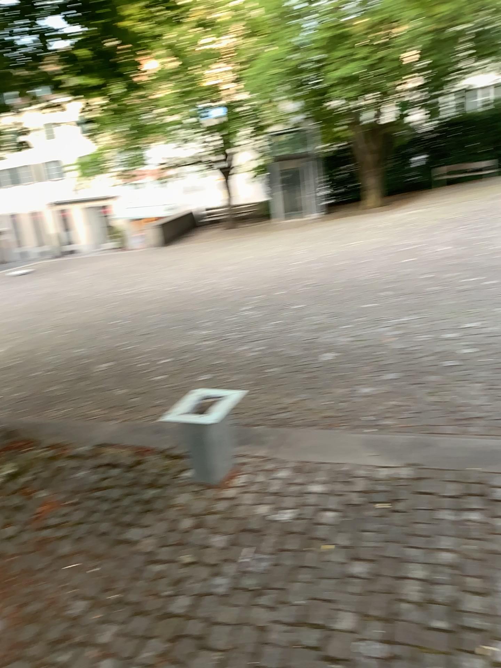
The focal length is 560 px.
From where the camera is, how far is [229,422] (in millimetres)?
2881

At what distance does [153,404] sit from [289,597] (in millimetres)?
2983

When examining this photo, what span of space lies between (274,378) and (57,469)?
2.15 meters

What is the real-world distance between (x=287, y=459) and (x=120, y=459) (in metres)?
0.96

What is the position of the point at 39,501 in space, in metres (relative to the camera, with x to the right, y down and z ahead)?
(-1.09, 0.87, 2.86)

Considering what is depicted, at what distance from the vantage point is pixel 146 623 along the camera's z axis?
6.64 feet

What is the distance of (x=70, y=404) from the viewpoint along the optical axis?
4797mm

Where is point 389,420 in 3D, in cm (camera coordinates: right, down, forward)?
(89, 57, 360)

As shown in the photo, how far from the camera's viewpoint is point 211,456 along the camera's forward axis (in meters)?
2.83

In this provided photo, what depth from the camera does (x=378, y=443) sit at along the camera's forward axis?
10.2 feet

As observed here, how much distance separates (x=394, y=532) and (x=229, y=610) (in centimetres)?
75

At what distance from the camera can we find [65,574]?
236 centimetres

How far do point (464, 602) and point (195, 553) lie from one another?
107 cm

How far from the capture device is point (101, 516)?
2.69 metres

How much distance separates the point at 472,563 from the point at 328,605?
1.87ft

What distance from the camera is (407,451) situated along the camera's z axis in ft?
9.63

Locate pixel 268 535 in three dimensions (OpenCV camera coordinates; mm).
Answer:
(75, 882, 2416)

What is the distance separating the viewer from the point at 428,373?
430 centimetres
